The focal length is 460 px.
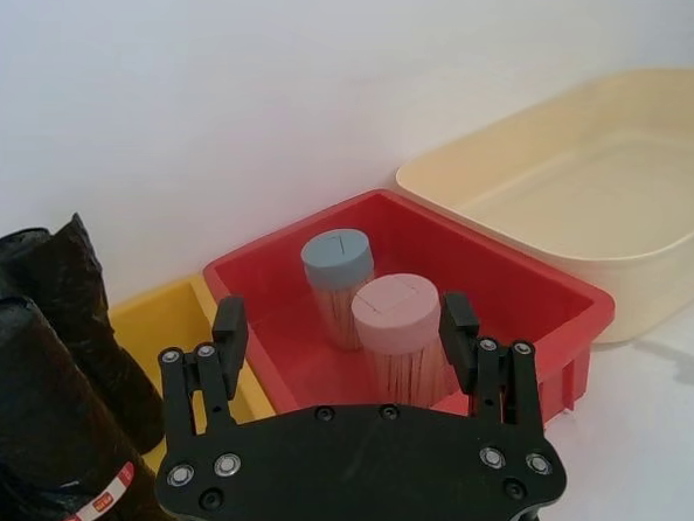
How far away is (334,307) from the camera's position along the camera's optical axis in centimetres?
33.1

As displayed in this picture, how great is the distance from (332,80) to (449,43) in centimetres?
12.4

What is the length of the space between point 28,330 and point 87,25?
22.7 centimetres

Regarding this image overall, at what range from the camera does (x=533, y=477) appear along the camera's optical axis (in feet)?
0.321

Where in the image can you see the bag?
(22,414)

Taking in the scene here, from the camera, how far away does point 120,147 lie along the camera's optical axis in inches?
13.08

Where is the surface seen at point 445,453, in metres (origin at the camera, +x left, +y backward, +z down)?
(-0.022, -0.102, 0.043)

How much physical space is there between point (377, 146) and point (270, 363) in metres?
0.250

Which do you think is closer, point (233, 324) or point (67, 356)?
point (233, 324)

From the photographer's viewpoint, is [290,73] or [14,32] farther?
[290,73]

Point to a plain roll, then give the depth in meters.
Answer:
(75, 297), 0.254 meters

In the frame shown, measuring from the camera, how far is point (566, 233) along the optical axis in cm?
42.2

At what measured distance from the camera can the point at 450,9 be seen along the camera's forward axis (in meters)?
0.417

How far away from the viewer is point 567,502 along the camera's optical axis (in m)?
0.230

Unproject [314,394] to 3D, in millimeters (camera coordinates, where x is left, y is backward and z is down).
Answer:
(23, -326, 95)

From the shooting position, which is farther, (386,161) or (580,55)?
(580,55)

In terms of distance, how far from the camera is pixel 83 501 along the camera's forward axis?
191 millimetres

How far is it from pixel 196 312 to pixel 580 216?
0.359 m

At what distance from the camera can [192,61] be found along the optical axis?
1.098 ft
